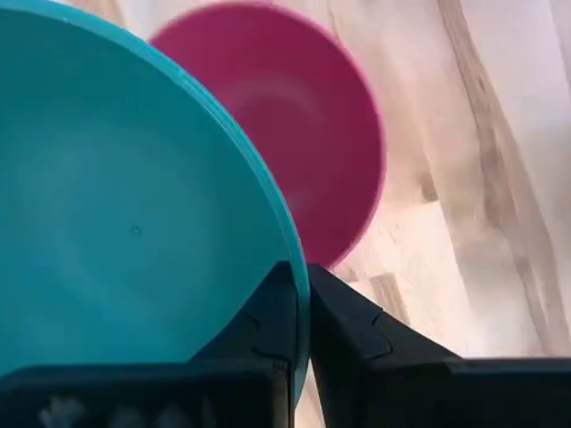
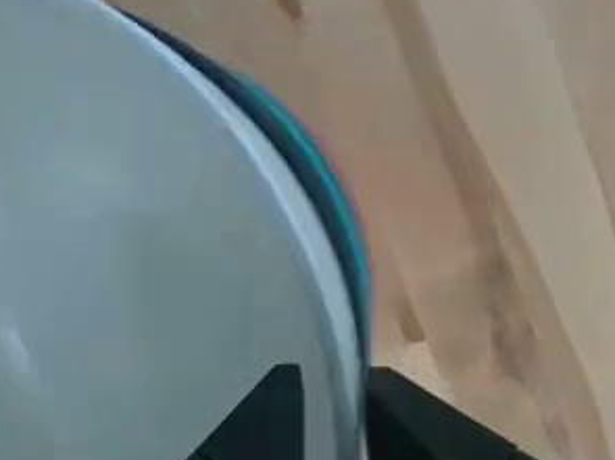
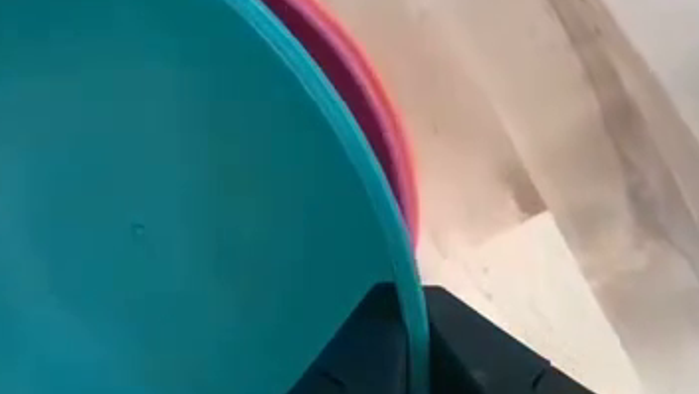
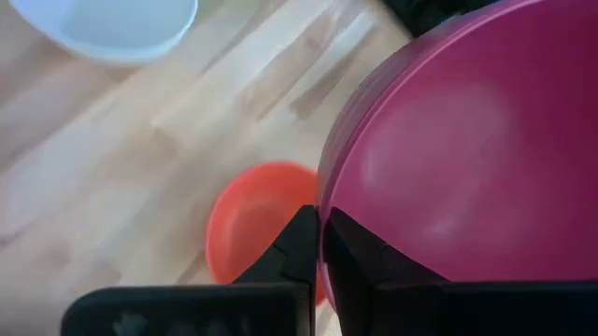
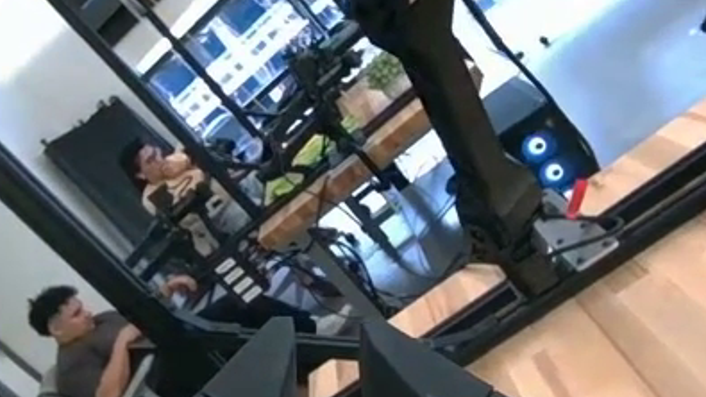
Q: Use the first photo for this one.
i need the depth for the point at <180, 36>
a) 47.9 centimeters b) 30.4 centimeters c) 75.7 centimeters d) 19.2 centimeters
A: d
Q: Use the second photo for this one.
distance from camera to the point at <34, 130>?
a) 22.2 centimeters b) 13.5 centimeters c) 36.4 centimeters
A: b
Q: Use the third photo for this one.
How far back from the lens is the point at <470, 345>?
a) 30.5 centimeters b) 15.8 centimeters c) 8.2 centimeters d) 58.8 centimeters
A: c
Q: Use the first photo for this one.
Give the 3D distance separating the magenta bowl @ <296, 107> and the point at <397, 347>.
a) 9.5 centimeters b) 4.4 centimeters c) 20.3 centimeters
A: c
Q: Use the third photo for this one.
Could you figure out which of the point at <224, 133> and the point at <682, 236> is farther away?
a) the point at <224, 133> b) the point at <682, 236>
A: b
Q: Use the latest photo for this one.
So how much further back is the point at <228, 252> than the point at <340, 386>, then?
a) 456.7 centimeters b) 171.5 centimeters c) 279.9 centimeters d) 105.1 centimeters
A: d
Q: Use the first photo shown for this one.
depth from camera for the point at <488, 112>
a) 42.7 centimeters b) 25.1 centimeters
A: b
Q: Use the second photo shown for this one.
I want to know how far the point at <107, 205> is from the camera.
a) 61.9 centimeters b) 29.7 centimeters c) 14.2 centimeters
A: c
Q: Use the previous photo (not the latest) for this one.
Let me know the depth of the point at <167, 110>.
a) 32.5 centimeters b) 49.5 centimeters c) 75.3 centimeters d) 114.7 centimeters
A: a
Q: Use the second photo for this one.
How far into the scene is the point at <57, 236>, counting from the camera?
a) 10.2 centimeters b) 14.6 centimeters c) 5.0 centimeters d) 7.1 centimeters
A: b
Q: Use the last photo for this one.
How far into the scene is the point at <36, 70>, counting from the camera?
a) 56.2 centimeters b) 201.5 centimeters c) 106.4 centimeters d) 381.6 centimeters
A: d
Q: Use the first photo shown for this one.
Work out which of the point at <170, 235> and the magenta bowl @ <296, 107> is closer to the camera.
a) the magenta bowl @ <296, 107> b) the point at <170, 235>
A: b
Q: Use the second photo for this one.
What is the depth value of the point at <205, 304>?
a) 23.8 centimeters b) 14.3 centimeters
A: b
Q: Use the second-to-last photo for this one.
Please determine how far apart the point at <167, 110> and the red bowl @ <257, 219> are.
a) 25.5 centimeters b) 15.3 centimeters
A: b
